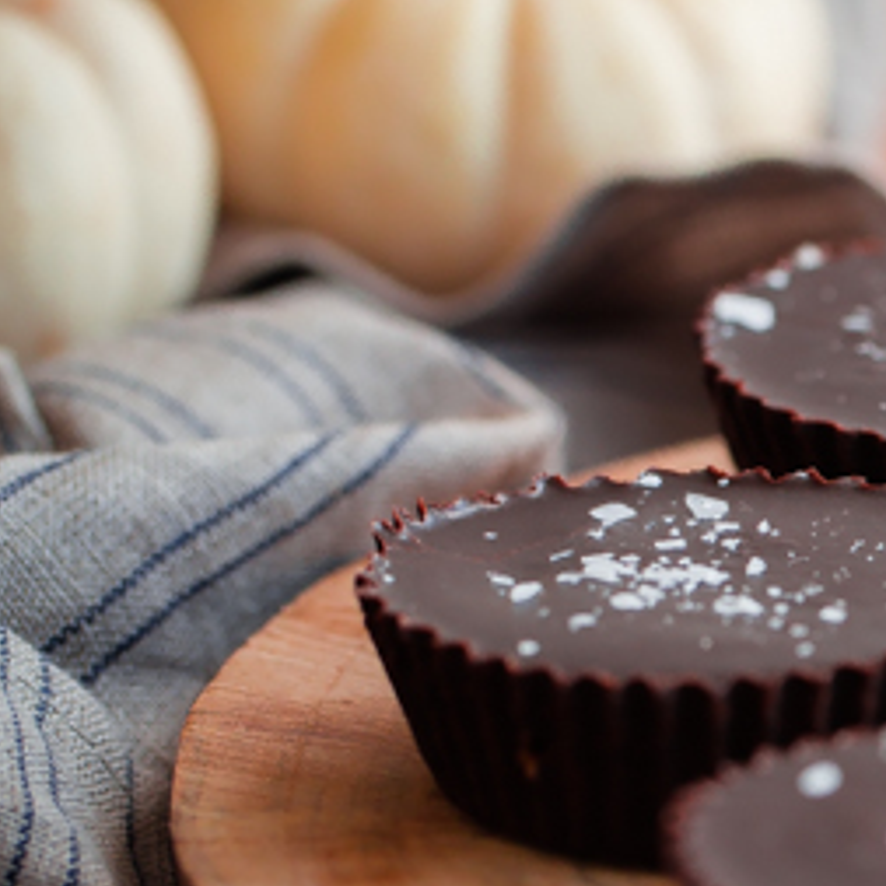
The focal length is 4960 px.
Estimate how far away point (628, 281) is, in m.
0.635
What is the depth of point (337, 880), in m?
0.484
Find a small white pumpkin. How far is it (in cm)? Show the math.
Location: (481, 22)
Opposite edges: (159, 1), (824, 36)
Size in pixels = √((824 - 159)² + (36 - 1)²) = 666 px
Real size ≈ 8.9 cm
Distance from the camera = focal length × real size / size in pixels = 4960 × 8.9 / 666 = 66.3 cm
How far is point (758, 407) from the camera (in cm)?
53.9
